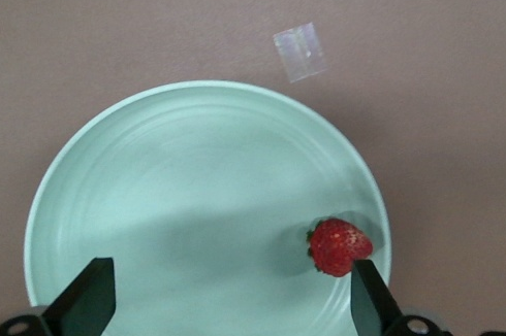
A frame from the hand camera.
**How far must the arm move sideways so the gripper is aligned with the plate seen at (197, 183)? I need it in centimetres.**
left 2.6

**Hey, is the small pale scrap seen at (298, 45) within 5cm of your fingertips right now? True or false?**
False

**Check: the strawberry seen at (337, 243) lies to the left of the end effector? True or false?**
False

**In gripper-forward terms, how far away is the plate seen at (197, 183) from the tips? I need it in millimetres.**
72

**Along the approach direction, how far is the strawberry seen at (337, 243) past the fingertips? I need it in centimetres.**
4.9

